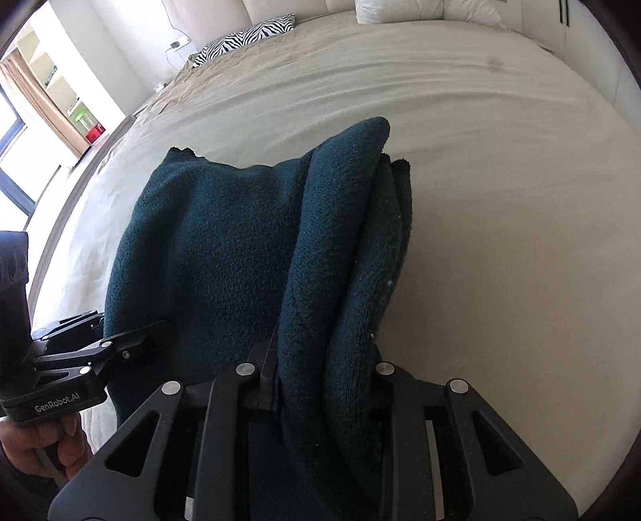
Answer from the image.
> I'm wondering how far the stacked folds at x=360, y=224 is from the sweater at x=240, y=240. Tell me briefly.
roughly 0.074 m
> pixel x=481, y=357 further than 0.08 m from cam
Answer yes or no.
Yes
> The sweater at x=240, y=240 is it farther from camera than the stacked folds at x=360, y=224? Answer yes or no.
Yes
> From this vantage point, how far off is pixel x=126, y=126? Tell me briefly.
1.249 m.
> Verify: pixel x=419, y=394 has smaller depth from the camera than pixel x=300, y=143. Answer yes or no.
Yes
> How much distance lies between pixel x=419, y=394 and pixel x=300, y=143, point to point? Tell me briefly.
About 0.273 m.
